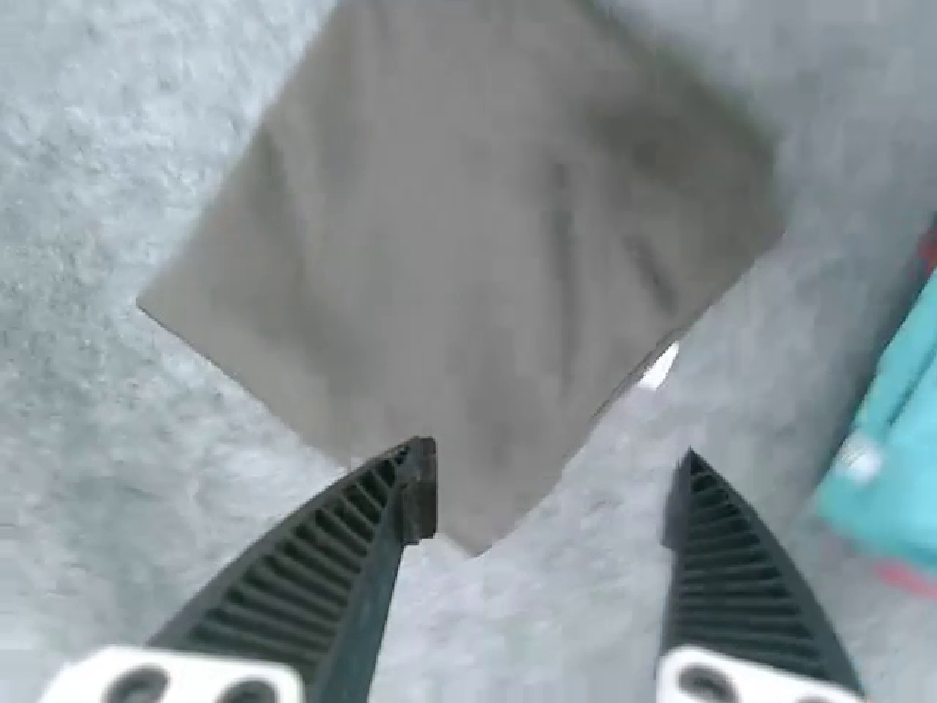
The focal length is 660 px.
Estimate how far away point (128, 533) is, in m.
0.288
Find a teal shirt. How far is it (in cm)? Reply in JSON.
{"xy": [895, 426], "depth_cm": 20.8}
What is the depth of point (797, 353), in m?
0.233
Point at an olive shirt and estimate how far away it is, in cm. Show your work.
Position in the image: (469, 249)
Opposite edges: (277, 98), (652, 361)
Size in the image = √((652 - 277)² + (361 - 98)²) = 458 px
Real size ≈ 16.4 cm
Depth = focal length · real size / size in the image = 660 · 16.4 / 458 = 23.6 cm
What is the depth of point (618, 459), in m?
0.250
